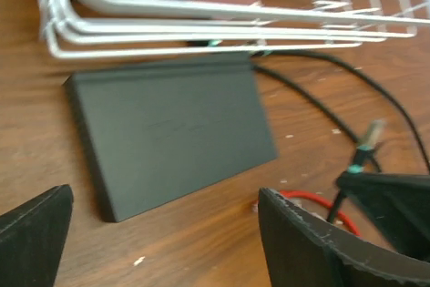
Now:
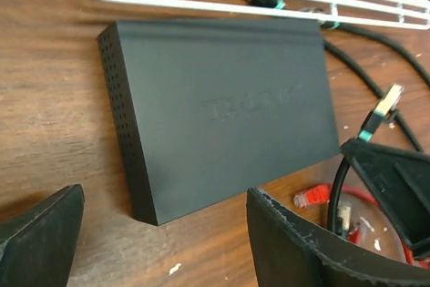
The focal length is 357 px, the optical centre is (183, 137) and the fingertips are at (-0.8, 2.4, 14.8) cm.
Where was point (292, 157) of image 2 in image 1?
[231, 162]
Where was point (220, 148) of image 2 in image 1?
[167, 159]
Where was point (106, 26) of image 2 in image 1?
[68, 76]
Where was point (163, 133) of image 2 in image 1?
[117, 152]
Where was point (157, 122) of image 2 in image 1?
[111, 144]
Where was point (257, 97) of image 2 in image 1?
[197, 117]
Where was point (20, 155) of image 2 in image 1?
[7, 177]
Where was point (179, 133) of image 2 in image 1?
[130, 151]
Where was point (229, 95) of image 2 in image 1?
[172, 118]
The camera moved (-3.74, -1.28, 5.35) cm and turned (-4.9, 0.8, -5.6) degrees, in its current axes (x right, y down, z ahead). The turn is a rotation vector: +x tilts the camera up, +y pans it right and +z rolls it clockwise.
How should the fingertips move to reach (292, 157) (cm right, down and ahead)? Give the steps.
Match in image 1: (231, 162)
Lens distortion: small
With the camera's turn undone = (231, 162) rotated by (4.9, -0.8, 5.6) degrees = (225, 136)
Parallax in x = 225 - 292 = -67 px
Pixels from centre = 225 - 183 = 42 px
Depth = (focal length × move right - pixels from centre × move ahead) / parallax = (357 × (-3.74) - 42 × 5.35) / (-67) = (-1335.18 - 224.7) / (-67) = -1559.88 / (-67) = 23.3 cm
Right of the camera = (x - centre x) × depth / focal length = (292 - 183) × 23.3 / 357 = 7.1 cm
Down from the camera = (y - centre y) × depth / focal length = (157 - 137) × 23.3 / 357 = 1.3 cm
From the fingertips = (right, down, depth) - fingertips = (7.1, 1.3, 23.3) - (-0.8, 2.4, 14.8) = (7.9, -1.1, 8.5) cm
Between the fingers? no
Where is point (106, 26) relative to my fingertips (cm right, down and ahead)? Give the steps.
Match in image 1: (68, 76)
Lens distortion: small
With the camera's turn undone = (68, 76) rotated by (4.9, -0.8, 5.6) degrees = (68, 32)
Parallax in x = 68 - 106 = -38 px
Pixels from centre = 68 - 183 = -115 px
Depth = (focal length × move right - pixels from centre × move ahead) / parallax = (357 × (-3.74) - (-115) × 5.35) / (-38) = (-1335.18 - (-615.25)) / (-38) = -719.93 / (-38) = 18.9 cm
Right of the camera = (x - centre x) × depth / focal length = (106 - 183) × 18.9 / 357 = -4.1 cm
Down from the camera = (y - centre y) × depth / focal length = (26 - 137) × 18.9 / 357 = -5.9 cm
From the fingertips = (right, down, depth) - fingertips = (-4.1, -5.9, 18.9) - (-0.8, 2.4, 14.8) = (-3.3, -8.3, 4.1) cm
Between the fingers? no
